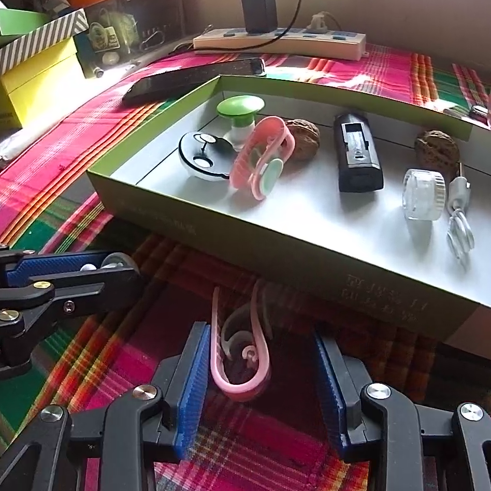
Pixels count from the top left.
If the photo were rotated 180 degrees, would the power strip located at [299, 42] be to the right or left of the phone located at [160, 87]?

Left

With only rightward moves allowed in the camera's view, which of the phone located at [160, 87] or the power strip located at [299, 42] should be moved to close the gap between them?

The phone

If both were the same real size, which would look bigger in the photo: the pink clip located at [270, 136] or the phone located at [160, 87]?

The pink clip

